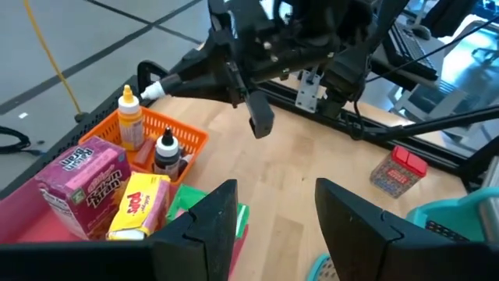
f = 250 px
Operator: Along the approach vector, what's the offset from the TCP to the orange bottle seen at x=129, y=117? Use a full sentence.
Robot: The axial distance from the jaws to the orange bottle seen at x=129, y=117 is 25.9 cm.
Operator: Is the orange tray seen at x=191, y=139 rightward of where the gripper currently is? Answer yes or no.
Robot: no
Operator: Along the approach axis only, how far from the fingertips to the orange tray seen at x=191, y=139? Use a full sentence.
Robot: Depth-wise, along the approach, the orange tray seen at x=191, y=139 lies in front of the fingers by 29.9 cm.
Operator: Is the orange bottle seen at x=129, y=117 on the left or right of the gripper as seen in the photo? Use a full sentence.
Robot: To line up with the orange bottle seen at x=129, y=117, the gripper must shift left.
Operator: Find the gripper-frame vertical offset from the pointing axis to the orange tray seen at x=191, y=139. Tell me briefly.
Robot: Move the gripper 8.2 cm down.
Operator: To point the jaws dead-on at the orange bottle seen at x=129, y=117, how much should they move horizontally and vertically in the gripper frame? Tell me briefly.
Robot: Move 18.9 cm left and 3.4 cm down.
